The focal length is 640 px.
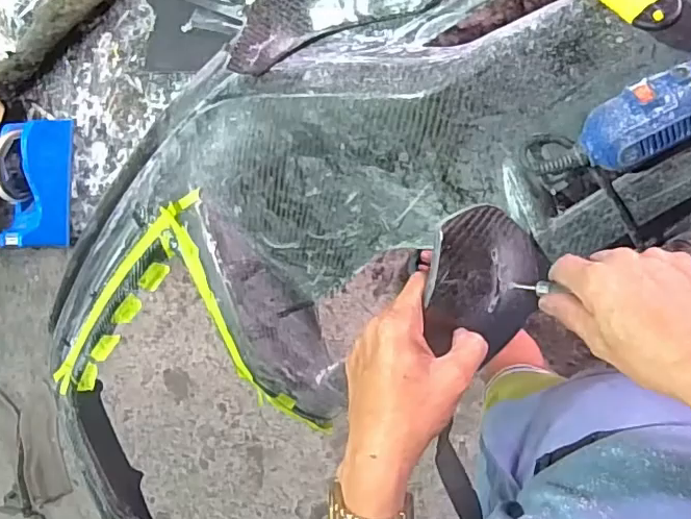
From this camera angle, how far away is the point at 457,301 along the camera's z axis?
414 mm

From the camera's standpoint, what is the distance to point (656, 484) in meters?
0.334

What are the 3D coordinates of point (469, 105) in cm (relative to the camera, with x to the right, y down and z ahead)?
(8.4, -10.8, 43.3)

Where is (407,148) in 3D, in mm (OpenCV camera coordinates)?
(44, -82, 465)

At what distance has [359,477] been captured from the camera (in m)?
0.379

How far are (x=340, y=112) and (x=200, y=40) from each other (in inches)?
12.33

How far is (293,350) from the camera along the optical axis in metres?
0.556

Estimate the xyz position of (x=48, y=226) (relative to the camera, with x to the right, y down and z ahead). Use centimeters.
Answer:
(-38.8, -4.6, 76.5)

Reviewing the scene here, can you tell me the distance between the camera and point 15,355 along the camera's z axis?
1892 mm

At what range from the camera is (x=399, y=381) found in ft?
1.258

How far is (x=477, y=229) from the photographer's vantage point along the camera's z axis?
16.59 inches

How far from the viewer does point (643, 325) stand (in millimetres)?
321

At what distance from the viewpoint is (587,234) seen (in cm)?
46.9
